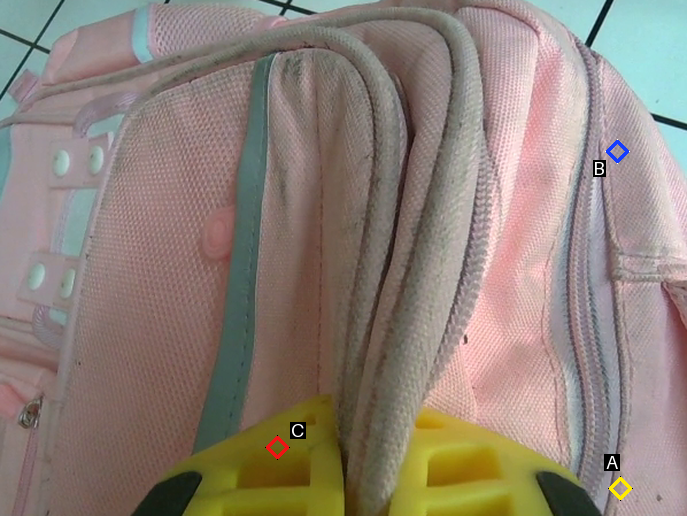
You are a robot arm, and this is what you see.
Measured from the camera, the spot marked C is 7 centimetres away.
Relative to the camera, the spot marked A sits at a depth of 12 centimetres.
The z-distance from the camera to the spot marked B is 12 centimetres.
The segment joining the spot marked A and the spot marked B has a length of 9 centimetres.
